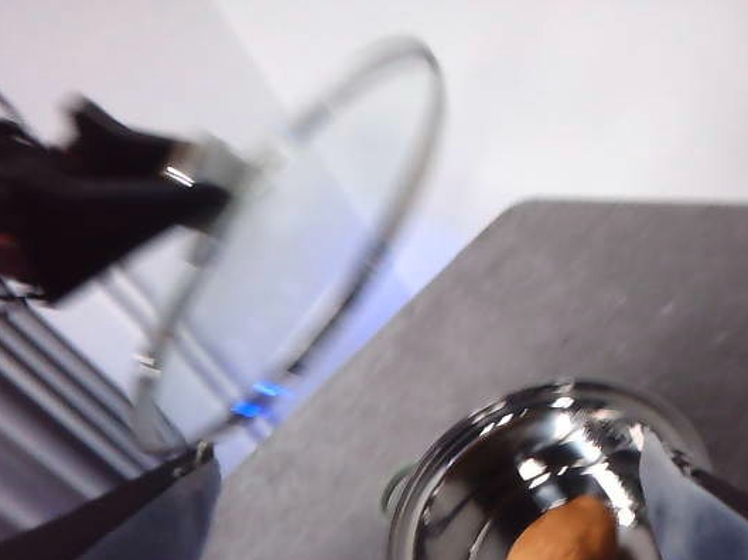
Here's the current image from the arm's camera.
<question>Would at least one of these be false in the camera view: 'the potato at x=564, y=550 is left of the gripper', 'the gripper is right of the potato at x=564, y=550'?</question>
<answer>yes</answer>
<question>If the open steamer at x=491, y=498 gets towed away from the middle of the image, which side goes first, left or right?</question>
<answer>right</answer>
